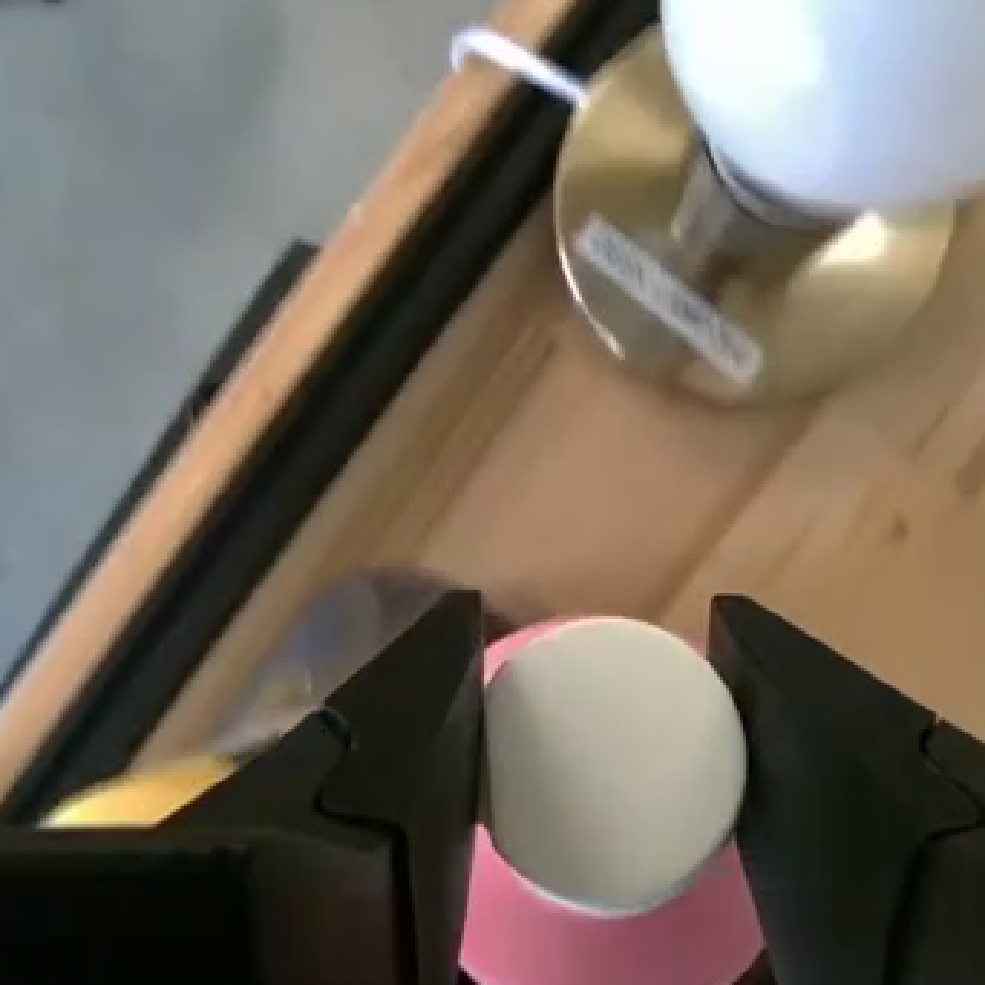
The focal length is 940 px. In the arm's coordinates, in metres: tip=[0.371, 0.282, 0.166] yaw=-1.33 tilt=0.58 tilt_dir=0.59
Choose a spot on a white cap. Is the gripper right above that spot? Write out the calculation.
White cap: pixel (594, 761)
Where the gripper would land: (602, 656)
Offset right in the image ≈ 0.001 m
Offset up in the image ≈ -0.011 m
Image right, in the arm's axes = (cos(yaw), sin(yaw)) = (cos(-1.33), sin(-1.33)) = (0.238, -0.971)
Image up, in the arm's axes = (-sin(yaw), cos(yaw)) = (0.971, 0.238)
Move = offset right · image right + offset up · image up = 0.001 · (0.238, -0.971) + (-0.011) · (0.971, 0.238) = (-0.010, -0.004) m
Goal = tip + move = (0.371, 0.282) + (-0.010, -0.004) = (0.361, 0.278) m
Distance to move = √((-0.010)² + (-0.004)²) = 0.011 m
Lined up (within 0.02 m)? 0.011 < 0.02, so yes
